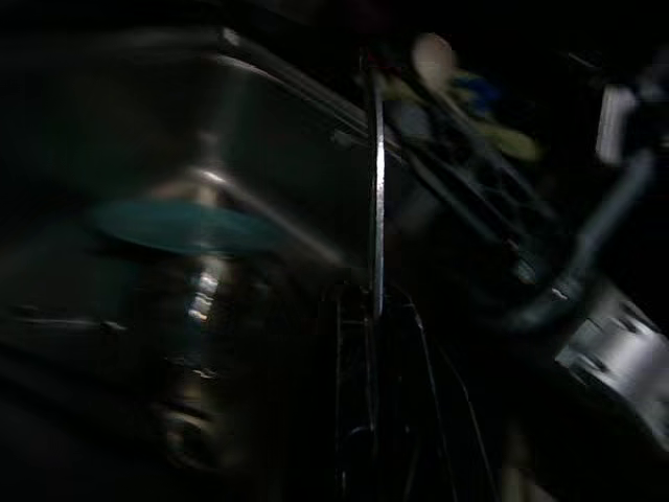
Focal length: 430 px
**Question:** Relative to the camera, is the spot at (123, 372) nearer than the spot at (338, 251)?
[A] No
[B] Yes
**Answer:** B

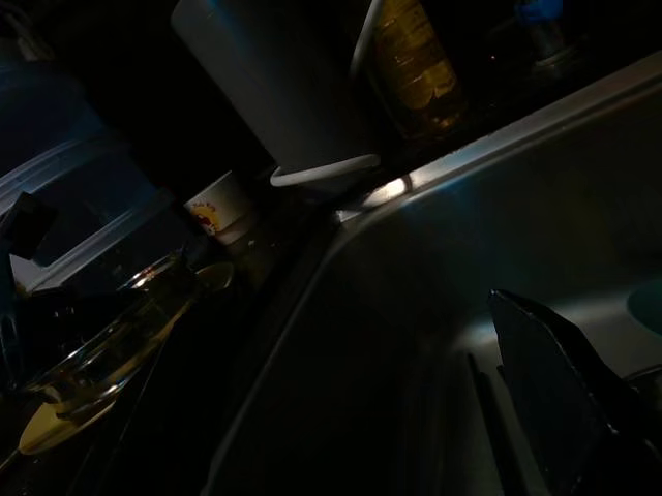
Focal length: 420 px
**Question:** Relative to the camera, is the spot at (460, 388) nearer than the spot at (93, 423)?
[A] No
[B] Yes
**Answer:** A

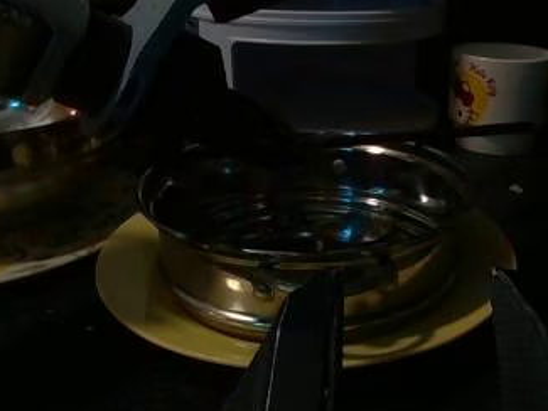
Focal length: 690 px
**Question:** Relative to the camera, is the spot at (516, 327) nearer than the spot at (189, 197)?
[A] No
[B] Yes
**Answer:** B

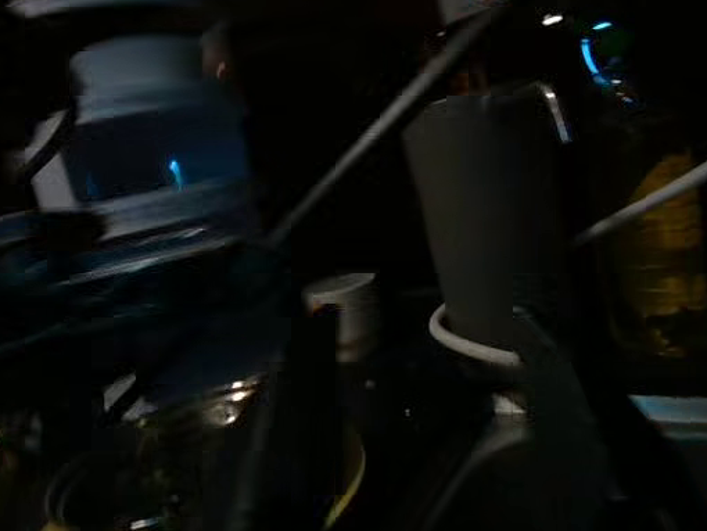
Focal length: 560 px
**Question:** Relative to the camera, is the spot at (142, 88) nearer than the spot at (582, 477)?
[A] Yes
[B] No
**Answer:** B

